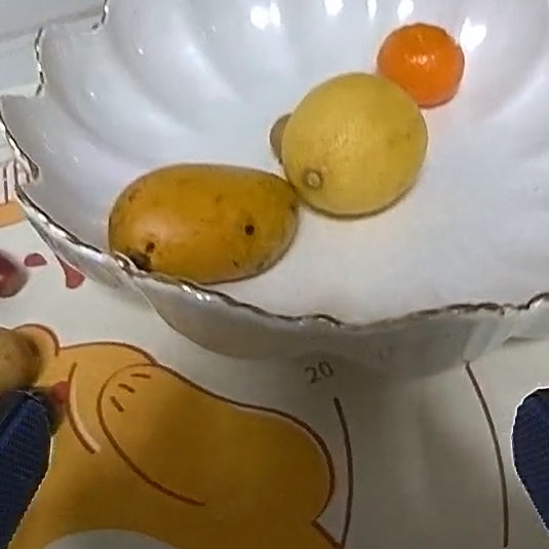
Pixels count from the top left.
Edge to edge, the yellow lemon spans 6cm.
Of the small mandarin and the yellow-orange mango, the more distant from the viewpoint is the small mandarin.
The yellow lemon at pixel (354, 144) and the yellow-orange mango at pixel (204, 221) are 6cm apart.
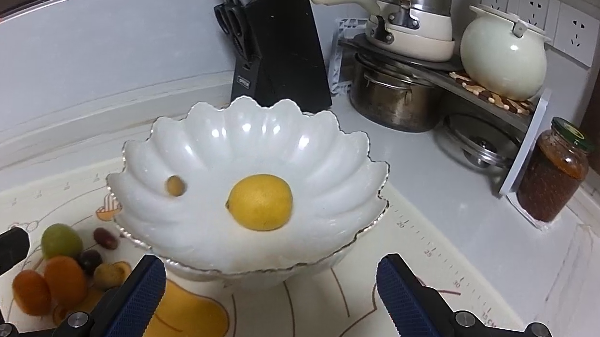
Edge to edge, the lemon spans 7cm.
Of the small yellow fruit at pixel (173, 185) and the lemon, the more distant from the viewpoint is the small yellow fruit.
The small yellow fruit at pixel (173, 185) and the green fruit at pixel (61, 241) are 15cm apart.
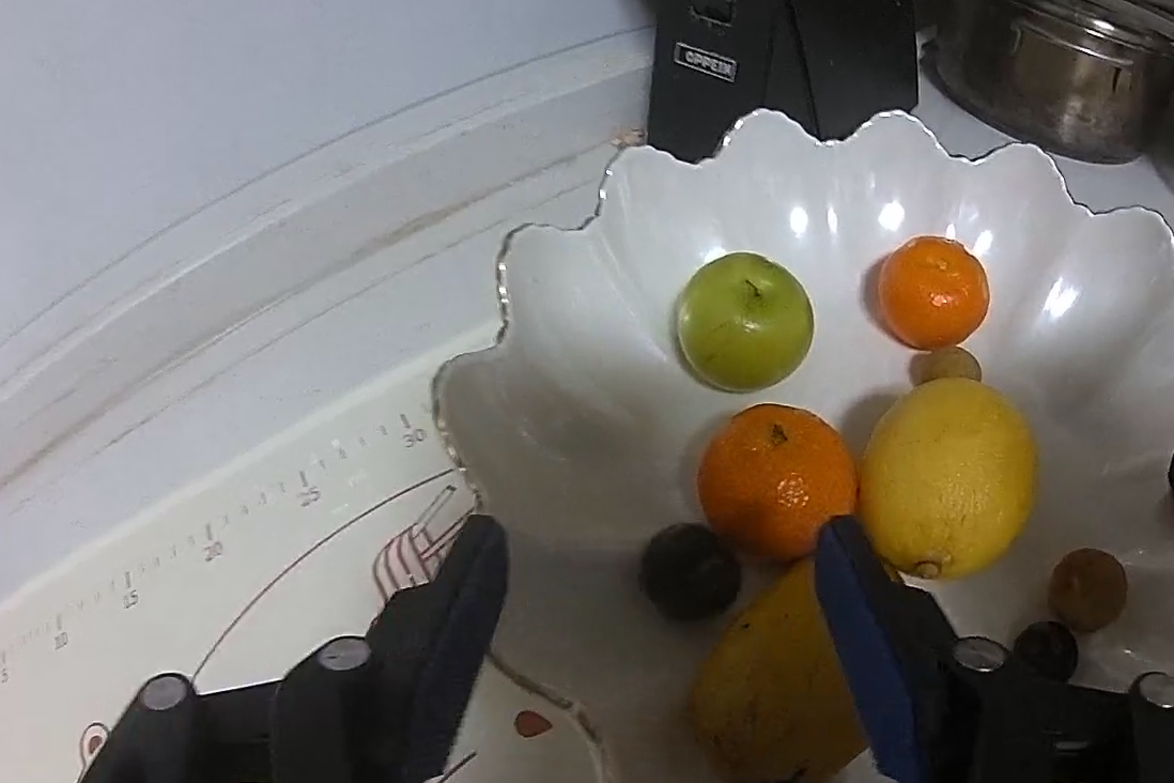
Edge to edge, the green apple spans 5cm.
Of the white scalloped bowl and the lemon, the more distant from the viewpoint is the white scalloped bowl.
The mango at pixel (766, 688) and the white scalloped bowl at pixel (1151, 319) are 22cm apart.
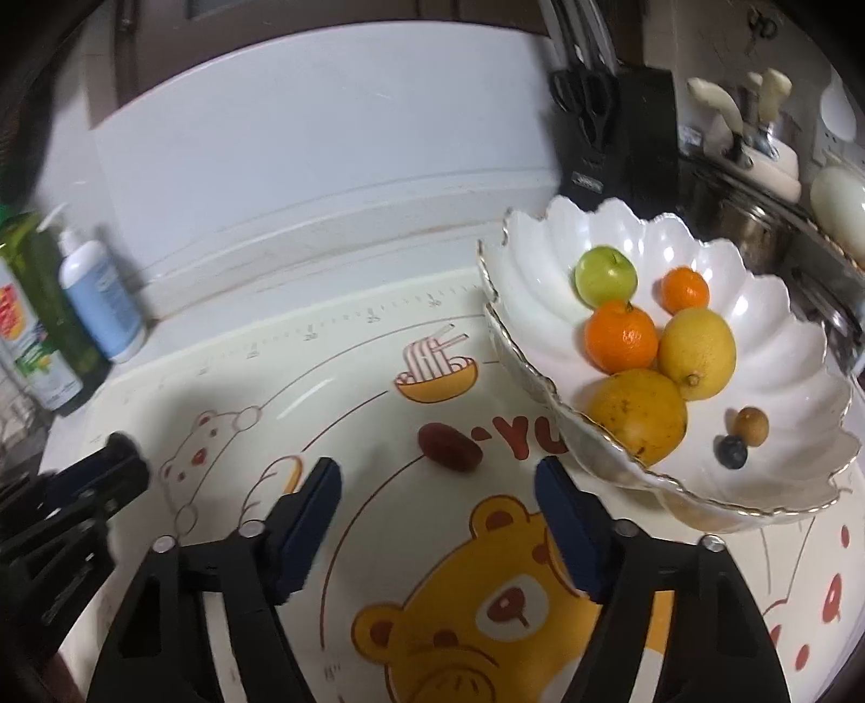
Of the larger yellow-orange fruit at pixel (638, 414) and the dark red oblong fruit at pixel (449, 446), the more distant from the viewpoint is the dark red oblong fruit.
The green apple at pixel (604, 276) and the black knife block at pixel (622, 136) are 18cm apart.
